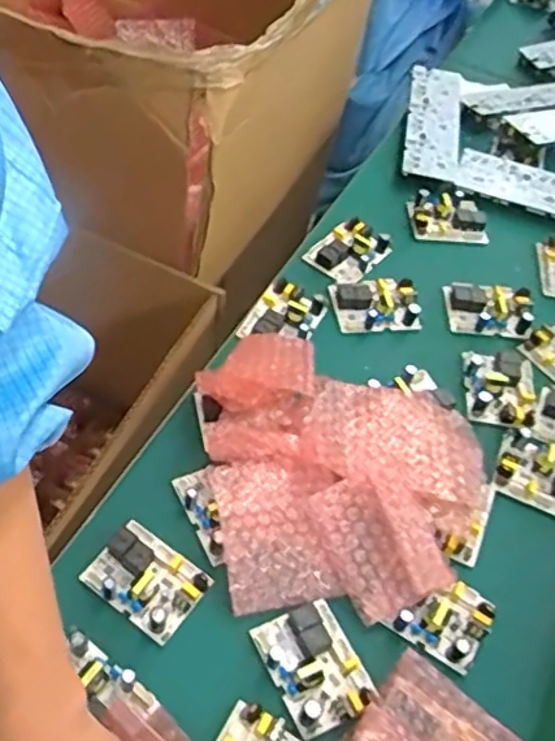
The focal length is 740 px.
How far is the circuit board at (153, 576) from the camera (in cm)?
54.7
